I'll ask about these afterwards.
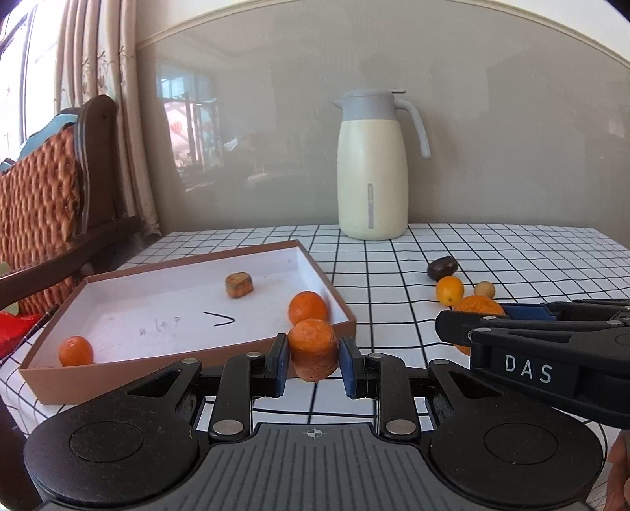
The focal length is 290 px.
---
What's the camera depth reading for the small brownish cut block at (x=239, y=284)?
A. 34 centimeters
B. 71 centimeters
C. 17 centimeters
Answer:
A
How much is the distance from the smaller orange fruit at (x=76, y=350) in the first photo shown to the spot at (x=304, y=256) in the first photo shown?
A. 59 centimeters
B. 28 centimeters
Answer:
B
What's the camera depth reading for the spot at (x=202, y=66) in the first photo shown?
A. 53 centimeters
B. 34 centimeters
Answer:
A
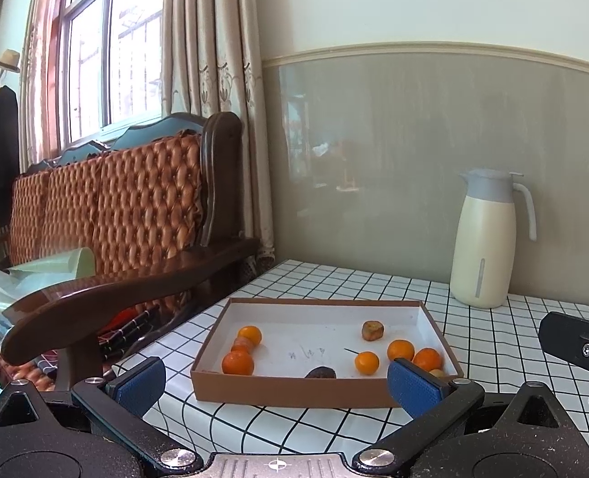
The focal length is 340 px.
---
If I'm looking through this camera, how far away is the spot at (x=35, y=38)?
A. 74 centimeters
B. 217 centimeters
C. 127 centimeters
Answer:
C
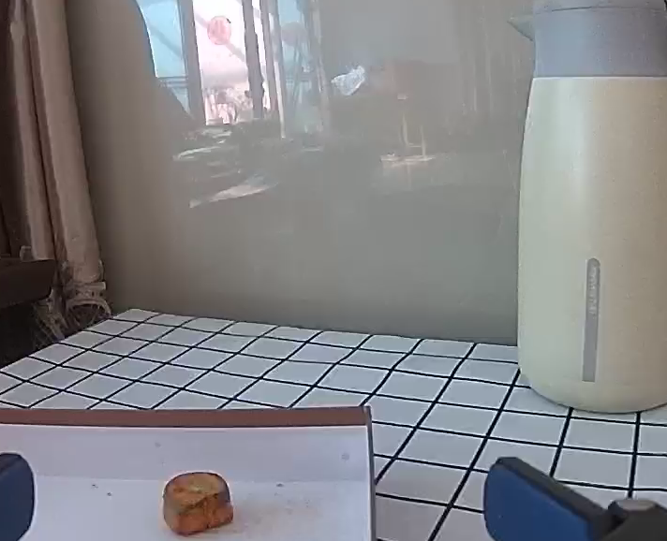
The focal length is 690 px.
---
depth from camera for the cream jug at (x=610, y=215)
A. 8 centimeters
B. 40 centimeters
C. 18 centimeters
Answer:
B
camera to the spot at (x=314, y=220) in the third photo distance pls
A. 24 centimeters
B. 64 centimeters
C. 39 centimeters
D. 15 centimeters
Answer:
B
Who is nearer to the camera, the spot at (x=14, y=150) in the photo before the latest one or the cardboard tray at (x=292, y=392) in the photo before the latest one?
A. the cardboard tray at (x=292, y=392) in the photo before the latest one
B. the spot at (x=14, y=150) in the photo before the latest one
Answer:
A
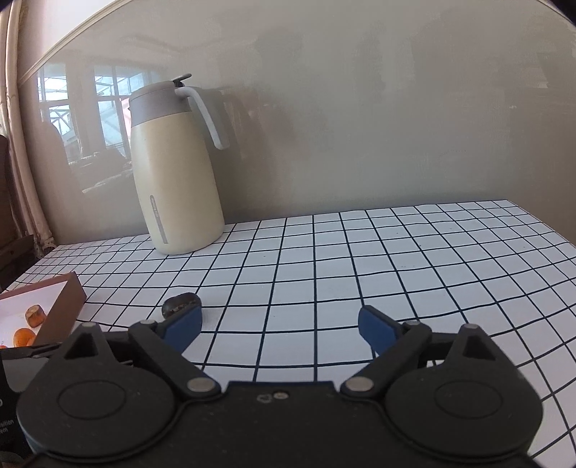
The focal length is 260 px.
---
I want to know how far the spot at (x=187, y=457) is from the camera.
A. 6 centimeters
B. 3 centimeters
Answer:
B
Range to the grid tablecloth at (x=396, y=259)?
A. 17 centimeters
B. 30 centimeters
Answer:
B
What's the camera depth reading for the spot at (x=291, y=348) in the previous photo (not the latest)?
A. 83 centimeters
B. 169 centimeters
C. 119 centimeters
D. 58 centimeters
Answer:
D
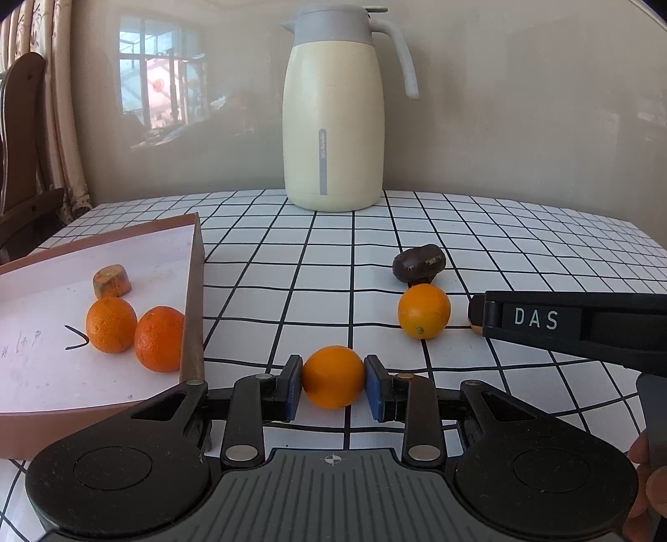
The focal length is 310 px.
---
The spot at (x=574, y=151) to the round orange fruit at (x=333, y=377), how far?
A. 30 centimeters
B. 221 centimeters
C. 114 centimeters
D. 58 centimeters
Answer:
D
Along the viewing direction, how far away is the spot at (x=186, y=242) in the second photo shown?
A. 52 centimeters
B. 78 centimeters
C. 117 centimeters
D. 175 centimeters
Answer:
B
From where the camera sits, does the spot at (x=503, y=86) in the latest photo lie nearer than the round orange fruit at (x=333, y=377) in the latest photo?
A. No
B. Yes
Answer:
A
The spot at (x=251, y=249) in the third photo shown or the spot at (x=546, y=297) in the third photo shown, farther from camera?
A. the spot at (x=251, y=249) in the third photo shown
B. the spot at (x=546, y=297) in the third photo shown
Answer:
A
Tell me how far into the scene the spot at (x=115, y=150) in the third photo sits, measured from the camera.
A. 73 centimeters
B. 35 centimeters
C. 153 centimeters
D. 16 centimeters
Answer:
A
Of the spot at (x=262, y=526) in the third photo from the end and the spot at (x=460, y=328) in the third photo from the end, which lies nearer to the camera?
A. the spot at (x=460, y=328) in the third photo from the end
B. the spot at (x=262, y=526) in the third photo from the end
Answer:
B
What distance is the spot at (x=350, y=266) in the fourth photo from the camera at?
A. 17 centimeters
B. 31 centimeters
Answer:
B
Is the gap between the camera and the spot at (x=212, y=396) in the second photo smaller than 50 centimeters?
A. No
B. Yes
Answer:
B
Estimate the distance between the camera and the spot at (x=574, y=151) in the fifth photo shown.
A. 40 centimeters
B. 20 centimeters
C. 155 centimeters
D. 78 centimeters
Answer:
A
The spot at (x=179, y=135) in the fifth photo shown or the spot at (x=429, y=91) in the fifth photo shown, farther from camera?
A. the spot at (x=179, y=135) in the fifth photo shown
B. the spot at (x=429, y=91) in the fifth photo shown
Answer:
A
